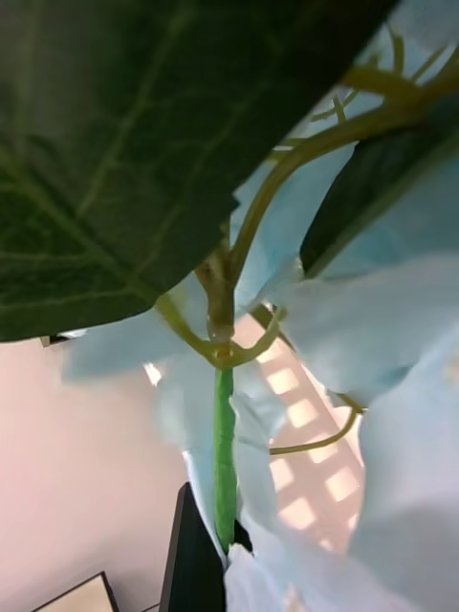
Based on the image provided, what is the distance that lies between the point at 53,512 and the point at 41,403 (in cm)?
42.5

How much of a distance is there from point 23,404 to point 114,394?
0.365 meters

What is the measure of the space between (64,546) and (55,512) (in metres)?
0.124

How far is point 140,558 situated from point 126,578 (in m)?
0.073

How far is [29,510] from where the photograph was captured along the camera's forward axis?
1.393m

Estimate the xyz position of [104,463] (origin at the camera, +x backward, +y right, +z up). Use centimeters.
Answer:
(-154.0, -50.6, -64.9)

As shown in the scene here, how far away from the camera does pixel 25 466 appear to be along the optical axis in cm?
145.2

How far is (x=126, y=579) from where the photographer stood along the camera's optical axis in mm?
1379

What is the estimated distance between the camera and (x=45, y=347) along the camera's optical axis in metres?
1.682

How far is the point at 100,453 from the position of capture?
5.091 feet

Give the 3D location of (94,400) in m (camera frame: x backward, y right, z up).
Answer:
(-1.641, -0.584, -0.412)

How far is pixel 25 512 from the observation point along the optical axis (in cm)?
138.6

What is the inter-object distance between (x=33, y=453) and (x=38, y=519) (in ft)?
0.787

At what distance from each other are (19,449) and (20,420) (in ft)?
0.381

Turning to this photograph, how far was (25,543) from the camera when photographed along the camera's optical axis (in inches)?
52.91

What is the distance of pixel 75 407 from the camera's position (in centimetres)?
160.2

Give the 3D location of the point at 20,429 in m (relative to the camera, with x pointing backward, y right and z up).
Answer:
(-1.504, -0.836, -0.500)

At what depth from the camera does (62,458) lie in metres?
1.503
